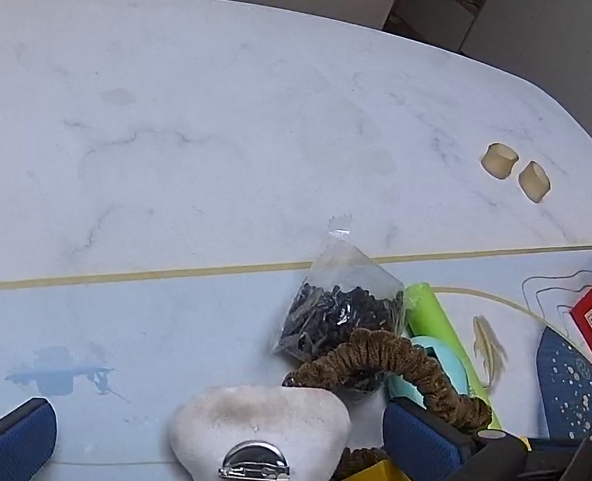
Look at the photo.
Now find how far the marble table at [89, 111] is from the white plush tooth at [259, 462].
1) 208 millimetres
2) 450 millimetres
1
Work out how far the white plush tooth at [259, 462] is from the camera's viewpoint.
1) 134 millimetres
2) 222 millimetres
1
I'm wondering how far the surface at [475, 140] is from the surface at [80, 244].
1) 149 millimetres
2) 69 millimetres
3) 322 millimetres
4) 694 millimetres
3
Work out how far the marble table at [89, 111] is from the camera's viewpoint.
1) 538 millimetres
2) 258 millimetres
2
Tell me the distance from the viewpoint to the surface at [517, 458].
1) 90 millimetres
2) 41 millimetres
1
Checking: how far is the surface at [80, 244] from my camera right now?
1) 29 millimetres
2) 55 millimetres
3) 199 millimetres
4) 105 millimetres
3
